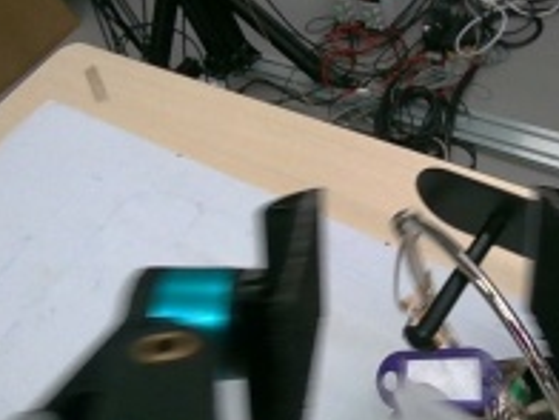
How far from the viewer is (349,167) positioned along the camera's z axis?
0.46 metres

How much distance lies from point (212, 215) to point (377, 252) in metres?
0.13

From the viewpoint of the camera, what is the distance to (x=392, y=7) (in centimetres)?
151.2

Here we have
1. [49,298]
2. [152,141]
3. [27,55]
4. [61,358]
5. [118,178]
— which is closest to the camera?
[61,358]

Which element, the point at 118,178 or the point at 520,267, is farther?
the point at 118,178

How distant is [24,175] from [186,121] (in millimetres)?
145

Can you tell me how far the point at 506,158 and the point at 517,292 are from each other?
37.52 inches

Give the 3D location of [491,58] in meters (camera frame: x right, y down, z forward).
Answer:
(0.493, -0.351, 1.386)

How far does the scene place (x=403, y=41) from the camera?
149.8cm

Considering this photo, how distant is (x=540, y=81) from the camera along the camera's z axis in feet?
4.25

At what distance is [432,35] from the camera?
57.41 inches

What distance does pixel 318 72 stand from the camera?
4.973 ft

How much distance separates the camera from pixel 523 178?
1.17 metres

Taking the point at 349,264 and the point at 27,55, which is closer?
the point at 349,264

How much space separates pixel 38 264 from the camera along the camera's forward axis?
490 millimetres

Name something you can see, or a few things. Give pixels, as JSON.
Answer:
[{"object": "black post", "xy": [440, 304]}]

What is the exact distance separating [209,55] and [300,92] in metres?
0.26

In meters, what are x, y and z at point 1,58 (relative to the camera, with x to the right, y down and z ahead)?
(-0.793, -0.437, 1.919)
